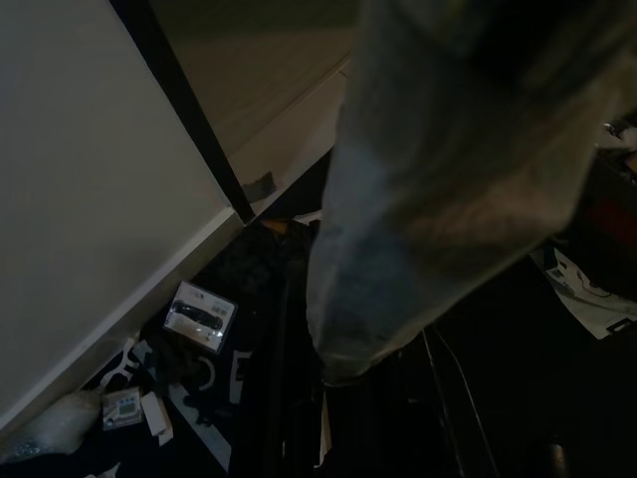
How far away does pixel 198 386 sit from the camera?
0.695 metres

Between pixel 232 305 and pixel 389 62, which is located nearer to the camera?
pixel 389 62

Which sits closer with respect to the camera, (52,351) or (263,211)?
(52,351)

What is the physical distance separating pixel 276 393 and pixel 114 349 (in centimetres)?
79.0

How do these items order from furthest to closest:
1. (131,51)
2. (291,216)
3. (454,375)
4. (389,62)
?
1. (291,216)
2. (131,51)
3. (454,375)
4. (389,62)

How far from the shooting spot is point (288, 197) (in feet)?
2.775

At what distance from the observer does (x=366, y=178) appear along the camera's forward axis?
0.054 metres

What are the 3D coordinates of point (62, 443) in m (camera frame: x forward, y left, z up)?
(0.655, 0.433, -0.338)

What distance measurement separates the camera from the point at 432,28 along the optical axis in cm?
4.1

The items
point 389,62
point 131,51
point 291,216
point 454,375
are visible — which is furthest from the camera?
point 291,216

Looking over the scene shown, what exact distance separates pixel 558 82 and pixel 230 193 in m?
0.744

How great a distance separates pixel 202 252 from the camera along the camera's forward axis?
78.1cm

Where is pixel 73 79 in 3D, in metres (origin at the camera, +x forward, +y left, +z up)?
(0.421, 0.267, 0.169)

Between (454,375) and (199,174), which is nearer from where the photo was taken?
(454,375)

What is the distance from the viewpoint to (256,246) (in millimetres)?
774

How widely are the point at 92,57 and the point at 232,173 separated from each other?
321 mm

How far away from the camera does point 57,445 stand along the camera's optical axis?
2.140 feet

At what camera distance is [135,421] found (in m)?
0.677

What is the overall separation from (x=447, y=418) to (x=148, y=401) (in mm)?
740

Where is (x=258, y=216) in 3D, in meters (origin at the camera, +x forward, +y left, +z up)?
(0.848, 0.139, 0.046)

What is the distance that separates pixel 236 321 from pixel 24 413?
1.195 ft

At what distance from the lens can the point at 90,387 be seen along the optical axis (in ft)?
2.346

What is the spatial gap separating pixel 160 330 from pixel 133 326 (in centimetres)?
5.3
